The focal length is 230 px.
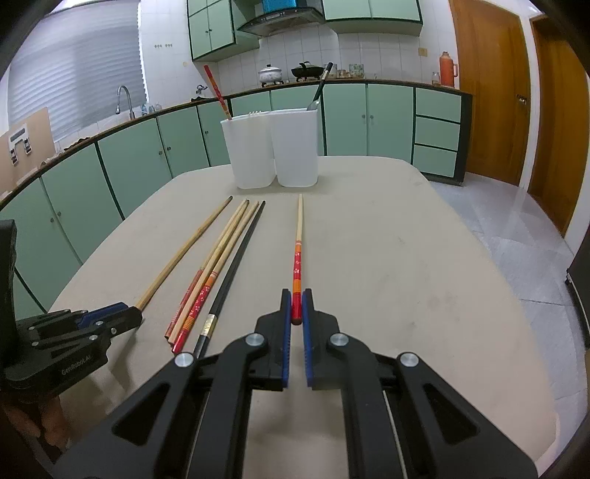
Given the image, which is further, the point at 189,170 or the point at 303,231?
the point at 189,170

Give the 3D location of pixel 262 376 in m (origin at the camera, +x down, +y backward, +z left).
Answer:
(0.046, -0.066, 0.012)

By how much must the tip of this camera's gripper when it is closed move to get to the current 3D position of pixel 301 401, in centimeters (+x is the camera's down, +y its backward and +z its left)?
(6.0, 1.8, -0.2)

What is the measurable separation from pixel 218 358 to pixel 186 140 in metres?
1.88

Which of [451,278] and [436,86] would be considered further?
[436,86]

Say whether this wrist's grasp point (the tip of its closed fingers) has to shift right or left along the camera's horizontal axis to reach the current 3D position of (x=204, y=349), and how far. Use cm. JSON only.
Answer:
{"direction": "left", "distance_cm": 6.9}

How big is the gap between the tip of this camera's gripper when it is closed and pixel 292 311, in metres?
0.009

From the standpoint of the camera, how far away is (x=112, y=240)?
0.30m

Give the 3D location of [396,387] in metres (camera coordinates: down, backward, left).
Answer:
(0.052, -0.063, -0.036)

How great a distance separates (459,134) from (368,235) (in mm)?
1710

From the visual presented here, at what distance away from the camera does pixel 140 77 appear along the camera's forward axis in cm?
129.7

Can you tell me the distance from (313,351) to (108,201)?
5.187 feet

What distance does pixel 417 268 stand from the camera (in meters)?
0.19

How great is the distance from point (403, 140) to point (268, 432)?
185.0 centimetres

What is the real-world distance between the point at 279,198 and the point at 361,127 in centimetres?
158.7

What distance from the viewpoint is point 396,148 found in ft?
5.07

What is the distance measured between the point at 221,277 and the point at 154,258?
0.11m

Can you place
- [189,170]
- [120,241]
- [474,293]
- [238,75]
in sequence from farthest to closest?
[238,75]
[189,170]
[120,241]
[474,293]

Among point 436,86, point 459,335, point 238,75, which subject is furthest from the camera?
point 238,75

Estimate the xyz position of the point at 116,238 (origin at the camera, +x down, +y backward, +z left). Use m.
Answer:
(-0.006, -0.300, 0.311)

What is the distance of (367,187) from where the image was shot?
1.109ft

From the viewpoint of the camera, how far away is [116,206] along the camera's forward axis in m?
1.12

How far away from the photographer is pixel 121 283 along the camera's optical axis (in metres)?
0.21

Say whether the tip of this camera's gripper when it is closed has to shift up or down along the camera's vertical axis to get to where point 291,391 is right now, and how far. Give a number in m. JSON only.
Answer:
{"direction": "down", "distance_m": 0.056}

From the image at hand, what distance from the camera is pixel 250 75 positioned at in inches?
81.27

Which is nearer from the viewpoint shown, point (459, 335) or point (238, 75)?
point (459, 335)

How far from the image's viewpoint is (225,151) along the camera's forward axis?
2.00 metres
